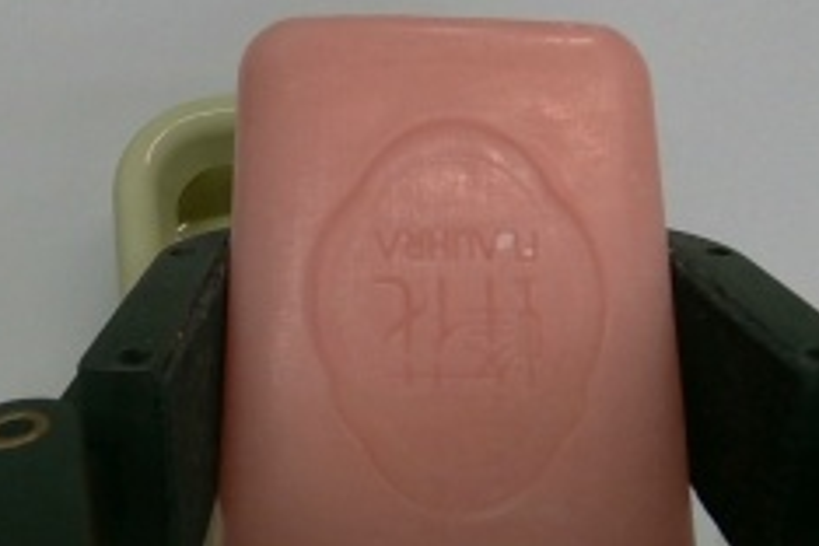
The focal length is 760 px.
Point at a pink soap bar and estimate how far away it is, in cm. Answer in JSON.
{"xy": [456, 491], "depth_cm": 7.7}
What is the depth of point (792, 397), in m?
0.068
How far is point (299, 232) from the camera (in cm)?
8.2
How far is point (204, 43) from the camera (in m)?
0.199
